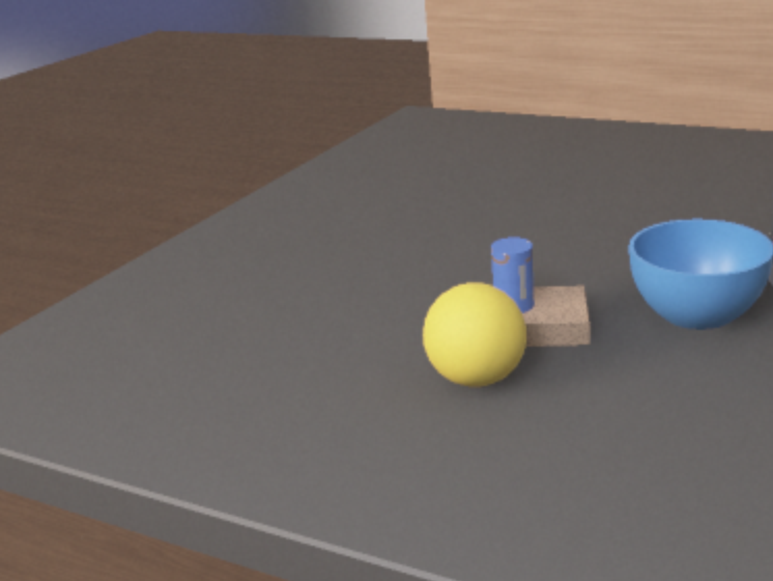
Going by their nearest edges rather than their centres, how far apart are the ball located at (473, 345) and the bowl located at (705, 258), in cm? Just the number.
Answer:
8
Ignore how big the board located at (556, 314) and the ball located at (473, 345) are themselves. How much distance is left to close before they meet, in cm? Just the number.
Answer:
1
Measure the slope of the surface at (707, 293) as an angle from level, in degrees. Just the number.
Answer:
81
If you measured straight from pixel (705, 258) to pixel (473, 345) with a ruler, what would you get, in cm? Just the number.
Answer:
19
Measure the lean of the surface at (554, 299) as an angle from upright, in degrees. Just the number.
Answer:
90
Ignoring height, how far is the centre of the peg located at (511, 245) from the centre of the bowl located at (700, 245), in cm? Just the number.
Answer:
11
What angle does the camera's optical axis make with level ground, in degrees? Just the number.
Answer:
25
